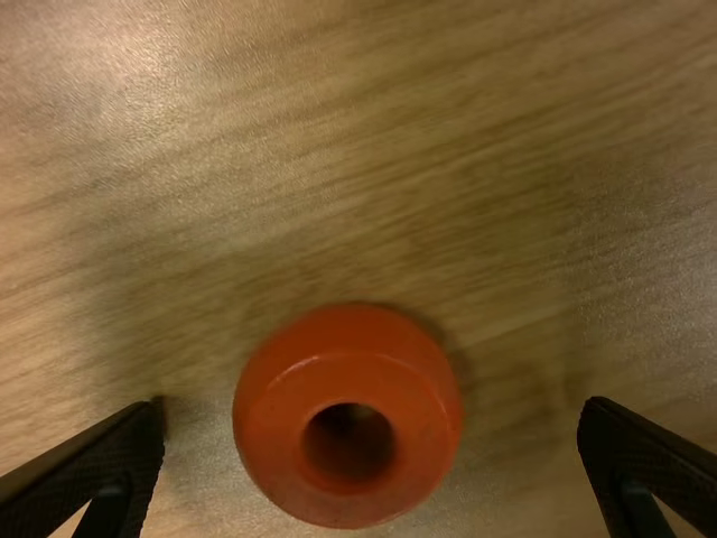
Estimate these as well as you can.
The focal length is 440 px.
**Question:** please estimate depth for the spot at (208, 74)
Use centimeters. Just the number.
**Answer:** 7.8

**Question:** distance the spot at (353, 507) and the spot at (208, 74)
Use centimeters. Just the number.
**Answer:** 8.3

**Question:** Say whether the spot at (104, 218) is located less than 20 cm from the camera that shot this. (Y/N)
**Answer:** Y

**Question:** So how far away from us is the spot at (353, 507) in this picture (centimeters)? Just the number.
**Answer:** 8.0

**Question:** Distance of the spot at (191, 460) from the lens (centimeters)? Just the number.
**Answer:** 9.9

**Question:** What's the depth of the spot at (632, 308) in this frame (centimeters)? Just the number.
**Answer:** 9.4

